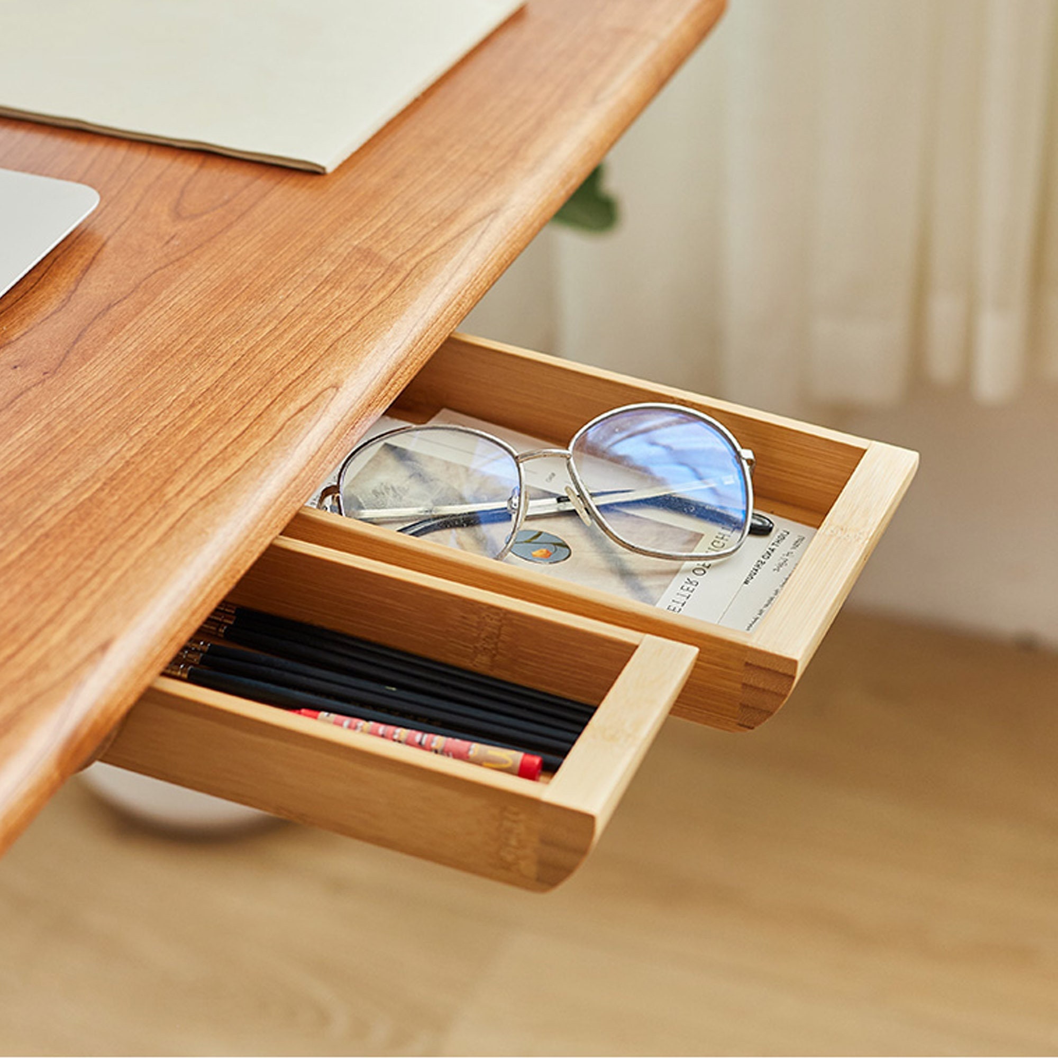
Query: Relative to the camera, is the eyeglasses at [604, 467] nearer than the red pencil at [439, 745]?
Result: No
Query: What distance separates the black pencil at [380, 696] from the red pencil at [439, 745]?
Result: It comes to 3.4 centimetres.
Query: what is distance of the black pencil at [380, 696] to the camera
Result: About 62.2 centimetres from the camera.
